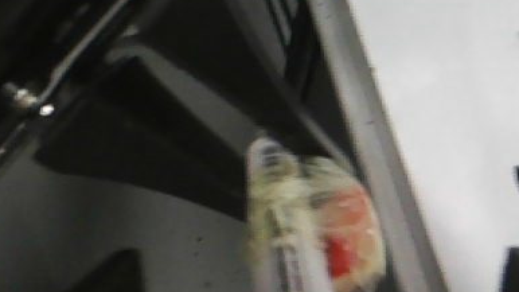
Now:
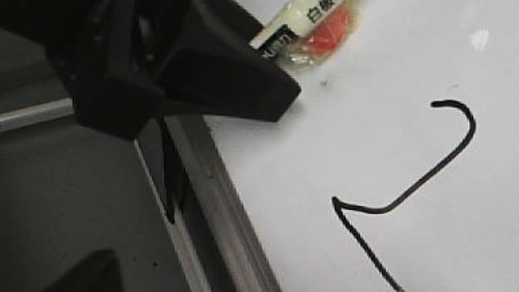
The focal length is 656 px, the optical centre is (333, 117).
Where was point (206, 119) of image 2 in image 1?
[366, 53]
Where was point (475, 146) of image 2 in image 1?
out of view
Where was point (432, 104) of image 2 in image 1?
out of view
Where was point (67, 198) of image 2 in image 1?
hidden
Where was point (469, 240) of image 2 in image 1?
out of view
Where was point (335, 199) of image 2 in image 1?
out of view
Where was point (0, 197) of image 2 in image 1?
hidden
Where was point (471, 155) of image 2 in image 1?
out of view
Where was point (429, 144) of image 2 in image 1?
out of view
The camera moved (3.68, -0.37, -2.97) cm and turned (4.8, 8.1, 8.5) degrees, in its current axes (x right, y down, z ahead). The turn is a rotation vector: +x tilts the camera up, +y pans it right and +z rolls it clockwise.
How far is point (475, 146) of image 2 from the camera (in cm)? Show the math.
Match in image 1: out of view, so can't triangulate
Depth by eye ≈ 24.8 cm
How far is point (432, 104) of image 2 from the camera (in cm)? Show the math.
Match in image 1: out of view, so can't triangulate
Depth by eye ≈ 26.1 cm
